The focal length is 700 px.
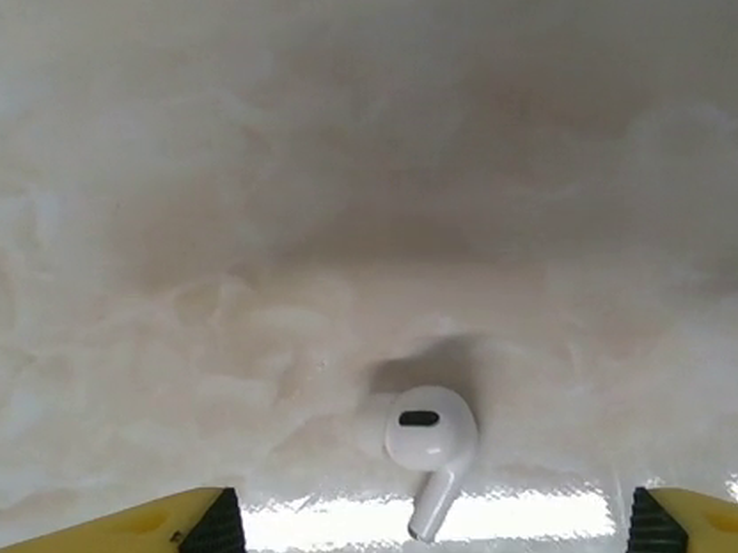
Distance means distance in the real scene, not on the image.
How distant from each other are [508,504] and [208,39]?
104 millimetres

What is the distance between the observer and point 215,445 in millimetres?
145

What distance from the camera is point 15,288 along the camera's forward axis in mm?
145

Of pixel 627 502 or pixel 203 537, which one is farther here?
pixel 627 502

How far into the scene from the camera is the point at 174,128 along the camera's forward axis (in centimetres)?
13.1

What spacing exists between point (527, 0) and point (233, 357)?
85 millimetres

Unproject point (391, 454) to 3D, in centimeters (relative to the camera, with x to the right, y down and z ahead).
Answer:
(0.4, 3.2, 12.5)

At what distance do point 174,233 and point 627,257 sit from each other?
0.084 metres

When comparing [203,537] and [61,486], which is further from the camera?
[61,486]

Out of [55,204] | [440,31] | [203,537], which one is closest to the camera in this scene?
[203,537]

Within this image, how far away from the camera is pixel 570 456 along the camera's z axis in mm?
131

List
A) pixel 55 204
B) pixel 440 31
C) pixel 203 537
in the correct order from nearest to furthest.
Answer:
1. pixel 203 537
2. pixel 440 31
3. pixel 55 204

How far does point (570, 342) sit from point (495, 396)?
0.017 meters

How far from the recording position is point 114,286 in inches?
5.55

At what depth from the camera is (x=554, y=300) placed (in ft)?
0.410

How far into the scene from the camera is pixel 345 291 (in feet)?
0.433

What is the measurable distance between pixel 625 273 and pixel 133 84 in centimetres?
9.6

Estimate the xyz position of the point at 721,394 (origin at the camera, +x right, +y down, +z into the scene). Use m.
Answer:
(0.065, 0.022, 0.123)

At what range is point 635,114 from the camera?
0.377 ft

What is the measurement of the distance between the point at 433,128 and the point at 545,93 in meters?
0.020

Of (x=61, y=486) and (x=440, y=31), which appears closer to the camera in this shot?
(x=440, y=31)

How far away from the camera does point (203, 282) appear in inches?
5.40

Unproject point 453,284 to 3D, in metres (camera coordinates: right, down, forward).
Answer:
(0.016, 0.001, 0.128)
